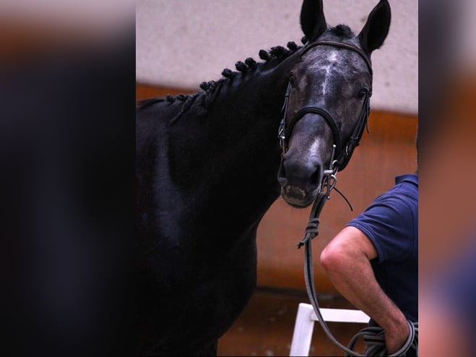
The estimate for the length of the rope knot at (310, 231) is 0.11 metres.
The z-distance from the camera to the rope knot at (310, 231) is 2.90 metres.
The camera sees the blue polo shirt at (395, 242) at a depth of 2.84 metres.
